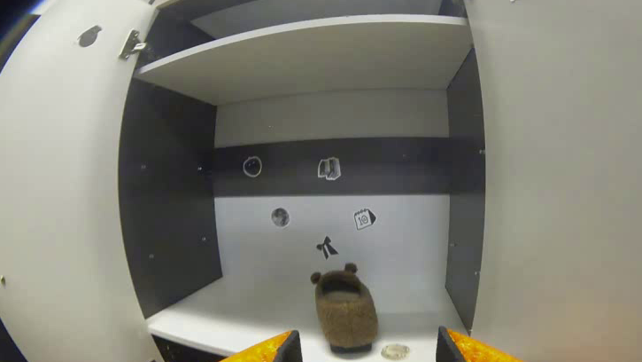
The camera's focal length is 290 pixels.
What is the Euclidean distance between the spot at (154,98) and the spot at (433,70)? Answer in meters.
0.470 m
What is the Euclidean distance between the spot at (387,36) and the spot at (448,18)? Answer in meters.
0.083 m
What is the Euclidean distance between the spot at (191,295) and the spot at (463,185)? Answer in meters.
0.553 m
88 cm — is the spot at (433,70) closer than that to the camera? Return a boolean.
true
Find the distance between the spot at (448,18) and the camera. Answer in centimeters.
25.5 cm
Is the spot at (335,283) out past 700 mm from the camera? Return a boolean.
false
